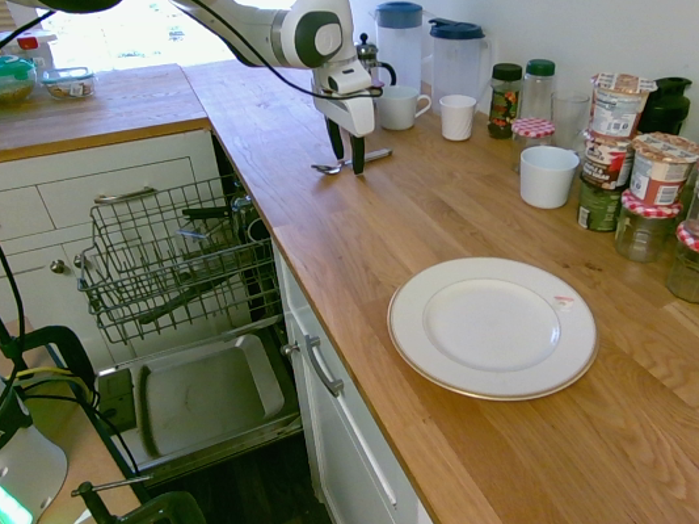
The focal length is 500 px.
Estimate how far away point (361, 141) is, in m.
0.955
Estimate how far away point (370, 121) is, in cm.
90.0
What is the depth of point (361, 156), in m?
0.978
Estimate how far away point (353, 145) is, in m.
0.952
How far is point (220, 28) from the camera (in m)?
0.771
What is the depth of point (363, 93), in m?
0.885
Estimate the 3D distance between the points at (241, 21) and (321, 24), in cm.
13.3
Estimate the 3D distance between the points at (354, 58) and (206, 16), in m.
0.257
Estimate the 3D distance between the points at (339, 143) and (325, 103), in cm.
9.5
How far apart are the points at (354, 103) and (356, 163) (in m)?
0.139
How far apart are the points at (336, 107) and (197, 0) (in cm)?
34.8
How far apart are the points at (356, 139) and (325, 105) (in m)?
0.106
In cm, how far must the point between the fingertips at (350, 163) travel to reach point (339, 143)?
5.1
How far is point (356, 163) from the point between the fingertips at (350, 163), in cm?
5.7
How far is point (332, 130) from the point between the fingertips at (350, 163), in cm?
7.5
